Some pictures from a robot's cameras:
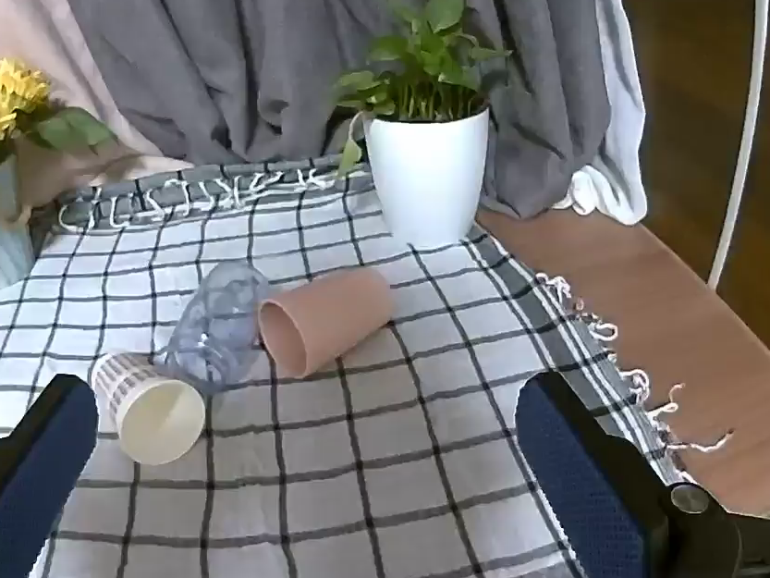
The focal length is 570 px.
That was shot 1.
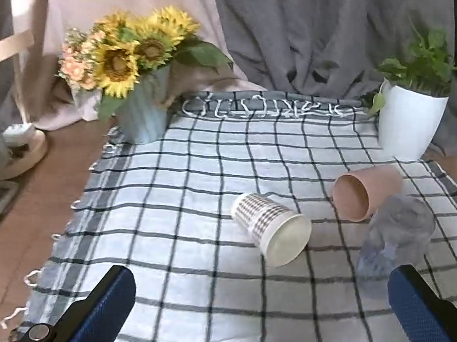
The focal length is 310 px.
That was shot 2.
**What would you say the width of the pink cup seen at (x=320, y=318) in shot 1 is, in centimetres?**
I'd say 7.0 cm.

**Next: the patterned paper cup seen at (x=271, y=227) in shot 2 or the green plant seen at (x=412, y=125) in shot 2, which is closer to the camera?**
The patterned paper cup is closer to the camera.

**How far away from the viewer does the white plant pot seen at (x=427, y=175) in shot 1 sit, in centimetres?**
Roughly 59.5 cm from the viewpoint.

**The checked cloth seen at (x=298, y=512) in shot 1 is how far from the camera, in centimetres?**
36.8 cm or so.

